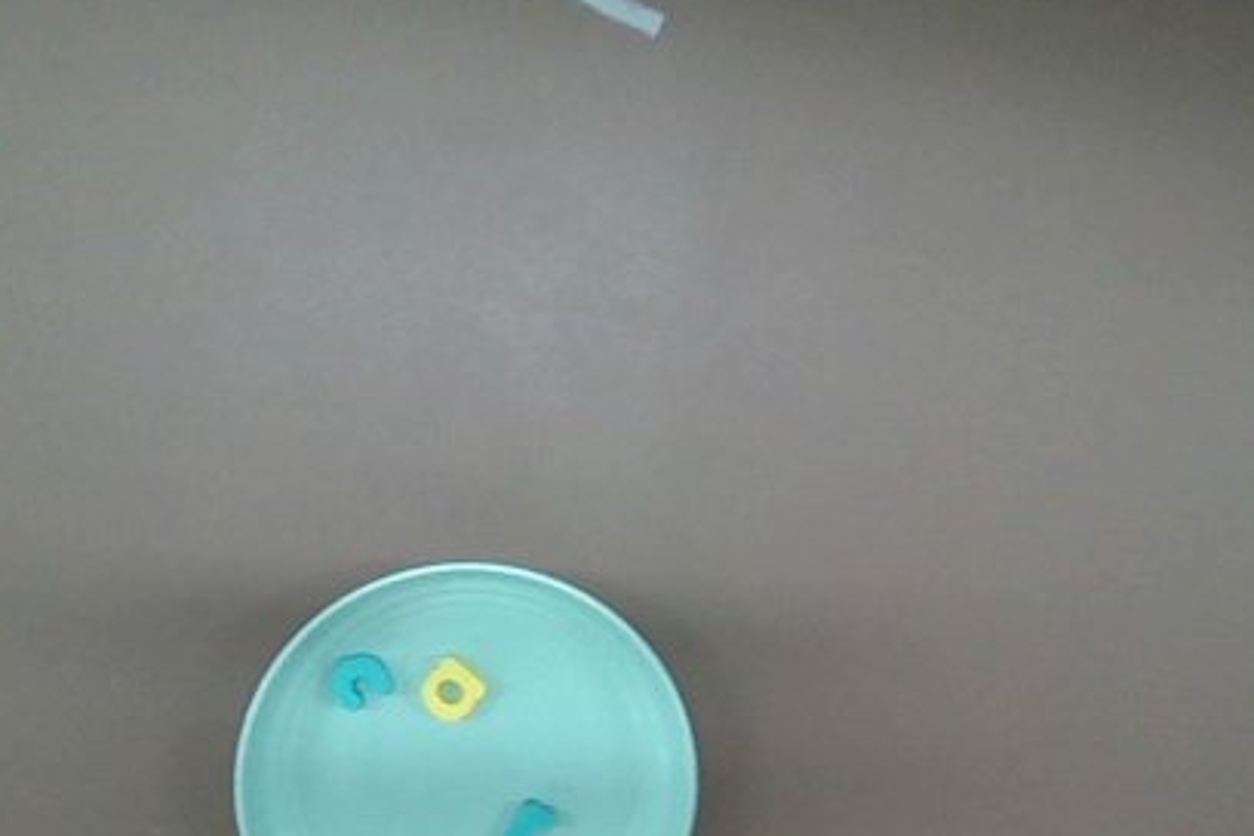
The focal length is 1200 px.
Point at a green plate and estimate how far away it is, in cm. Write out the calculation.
Position in the image: (373, 806)
Edge pixels: (238, 783), (693, 783)
Apparent span = 693 - 238 = 455 px
Real span ≈ 19.6 cm
Distance = focal length * real span / apparent span = 1200 * 19.6 / 455 = 51.7 cm
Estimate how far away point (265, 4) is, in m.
0.495
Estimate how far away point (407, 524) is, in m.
0.526
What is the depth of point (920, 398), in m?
0.539
